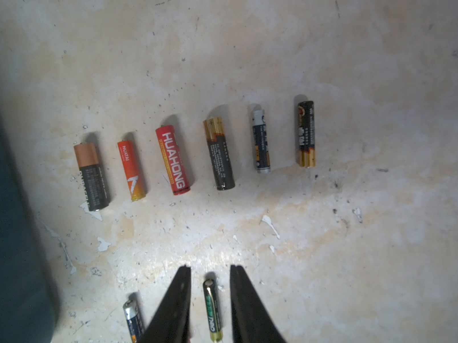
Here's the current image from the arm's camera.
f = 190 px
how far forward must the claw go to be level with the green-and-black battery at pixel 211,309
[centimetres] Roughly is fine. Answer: about 3 centimetres
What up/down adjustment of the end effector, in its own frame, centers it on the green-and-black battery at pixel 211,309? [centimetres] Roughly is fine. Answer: down 7 centimetres
